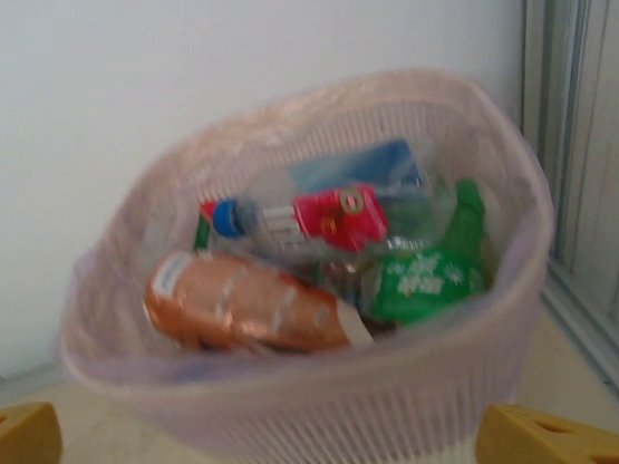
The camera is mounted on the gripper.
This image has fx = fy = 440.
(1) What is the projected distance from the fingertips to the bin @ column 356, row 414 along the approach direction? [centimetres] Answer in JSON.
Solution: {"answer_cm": 6.8}
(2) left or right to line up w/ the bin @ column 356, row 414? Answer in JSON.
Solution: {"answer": "right"}
